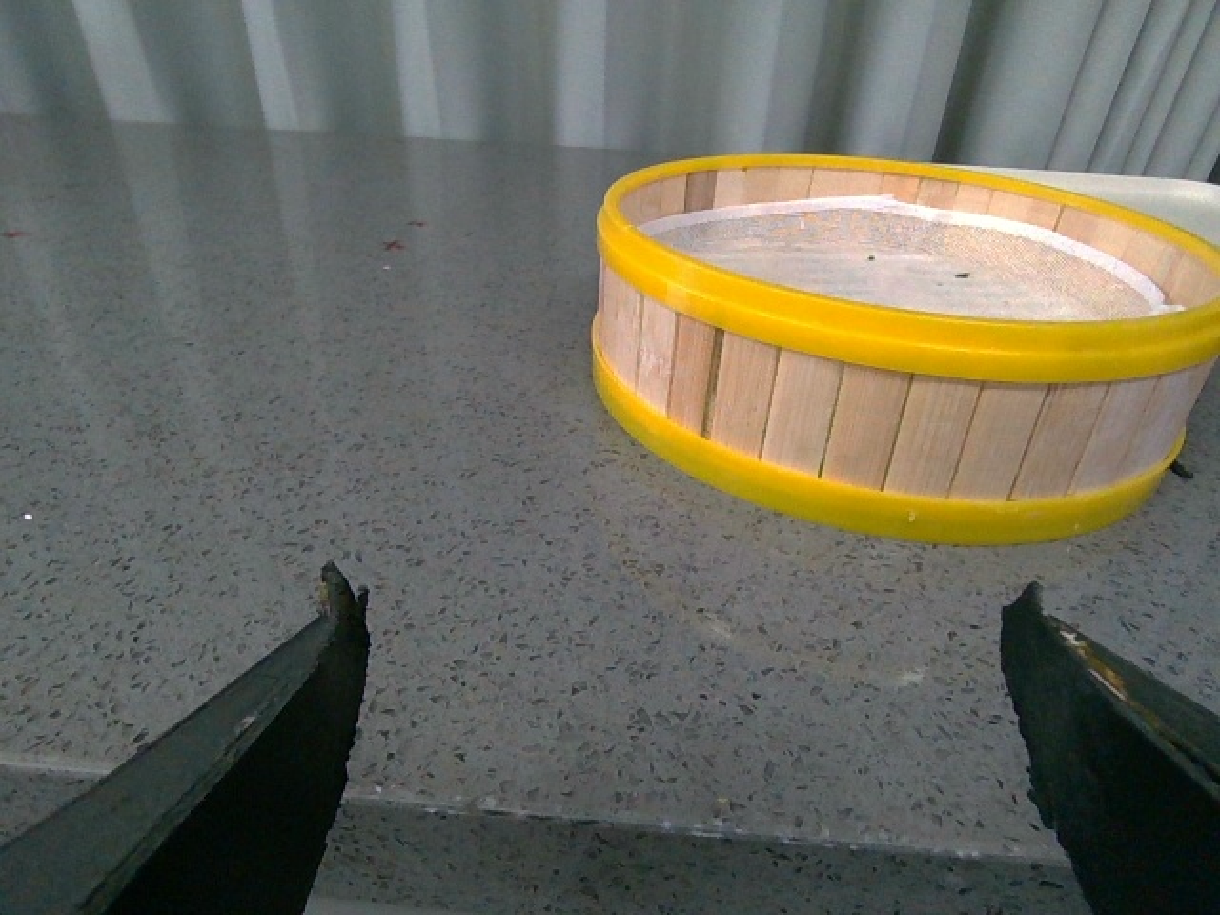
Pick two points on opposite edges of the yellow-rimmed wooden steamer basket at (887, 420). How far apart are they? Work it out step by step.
Real size ≈ 18.5 cm
Edge pixels: (600, 308), (1200, 390)
Apparent size = √((1200 − 600)² + (390 − 308)²) = 606 px
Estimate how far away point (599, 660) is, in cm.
17.8
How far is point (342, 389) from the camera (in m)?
0.29
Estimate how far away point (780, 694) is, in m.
0.17
